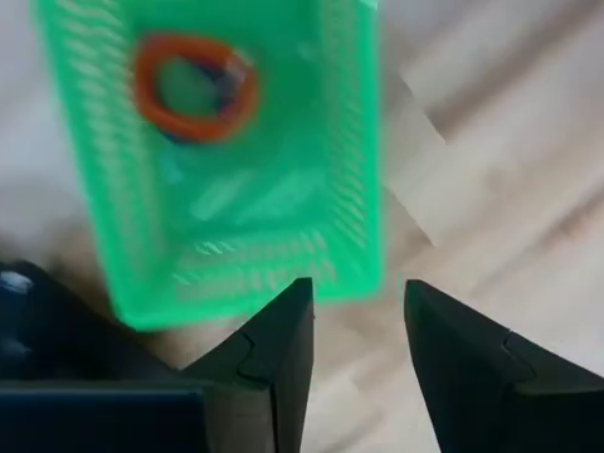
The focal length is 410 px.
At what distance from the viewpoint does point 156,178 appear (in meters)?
0.205

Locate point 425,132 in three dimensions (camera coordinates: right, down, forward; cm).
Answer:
(6.7, -5.1, 21.7)

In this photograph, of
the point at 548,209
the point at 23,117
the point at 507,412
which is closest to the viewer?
the point at 507,412

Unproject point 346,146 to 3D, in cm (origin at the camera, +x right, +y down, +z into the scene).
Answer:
(2.0, -3.6, 18.5)

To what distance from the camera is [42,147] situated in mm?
200

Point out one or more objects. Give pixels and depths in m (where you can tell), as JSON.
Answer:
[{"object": "orange band", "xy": [194, 86]}, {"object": "green basket", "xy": [229, 164], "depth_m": 0.210}]

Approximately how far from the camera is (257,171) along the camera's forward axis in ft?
0.698

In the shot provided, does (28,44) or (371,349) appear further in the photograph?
(371,349)

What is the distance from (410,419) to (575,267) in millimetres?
154

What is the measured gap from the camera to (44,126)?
0.647 ft

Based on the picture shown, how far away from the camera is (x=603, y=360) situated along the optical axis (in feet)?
0.945

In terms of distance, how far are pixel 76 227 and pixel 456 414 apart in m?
0.206

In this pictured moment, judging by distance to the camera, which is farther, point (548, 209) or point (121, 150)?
point (548, 209)

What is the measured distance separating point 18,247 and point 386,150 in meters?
0.200

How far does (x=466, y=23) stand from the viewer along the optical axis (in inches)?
7.88

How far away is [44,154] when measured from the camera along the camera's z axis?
0.201 meters

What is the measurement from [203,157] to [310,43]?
3.01 inches

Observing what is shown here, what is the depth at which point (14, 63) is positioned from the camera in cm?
18.7
